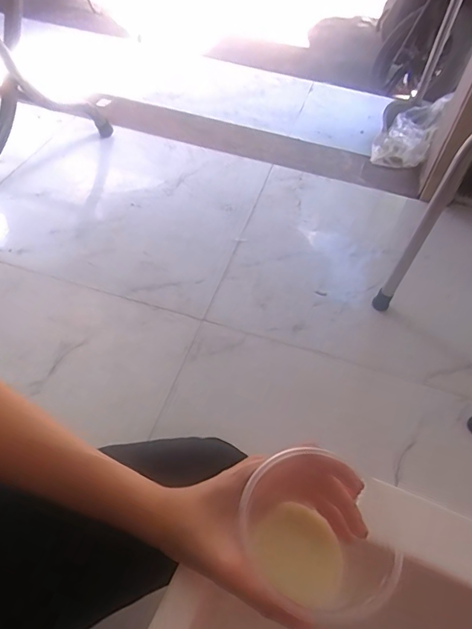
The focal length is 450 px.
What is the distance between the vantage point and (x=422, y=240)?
92.7 cm

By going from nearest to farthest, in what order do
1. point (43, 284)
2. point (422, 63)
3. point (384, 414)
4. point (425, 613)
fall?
point (425, 613)
point (384, 414)
point (43, 284)
point (422, 63)

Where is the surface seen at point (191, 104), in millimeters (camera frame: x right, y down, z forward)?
(-141, -660, 1420)

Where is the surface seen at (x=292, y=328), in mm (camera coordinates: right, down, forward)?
(105, 26, 844)

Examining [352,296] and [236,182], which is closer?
[352,296]

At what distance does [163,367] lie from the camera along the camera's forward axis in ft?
2.604

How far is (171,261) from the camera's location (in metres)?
0.955

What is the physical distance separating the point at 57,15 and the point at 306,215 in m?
1.362

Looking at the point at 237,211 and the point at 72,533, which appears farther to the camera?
the point at 237,211

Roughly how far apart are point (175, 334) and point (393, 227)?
1.921 feet

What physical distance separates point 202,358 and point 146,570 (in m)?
0.418

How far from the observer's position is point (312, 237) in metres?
1.032

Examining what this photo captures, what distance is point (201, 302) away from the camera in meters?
0.873

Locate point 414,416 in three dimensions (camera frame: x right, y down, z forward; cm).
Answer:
(29.5, 16.9, 74.7)

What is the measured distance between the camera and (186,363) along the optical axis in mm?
801

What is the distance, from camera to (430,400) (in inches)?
29.90

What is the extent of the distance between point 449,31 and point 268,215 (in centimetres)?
130.4

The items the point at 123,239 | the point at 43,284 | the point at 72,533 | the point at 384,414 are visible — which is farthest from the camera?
the point at 123,239

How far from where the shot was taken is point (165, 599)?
0.986ft

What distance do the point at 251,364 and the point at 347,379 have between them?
168mm

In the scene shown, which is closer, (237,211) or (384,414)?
(384,414)

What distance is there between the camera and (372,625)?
13.62 inches

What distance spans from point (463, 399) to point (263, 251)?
48.0 centimetres
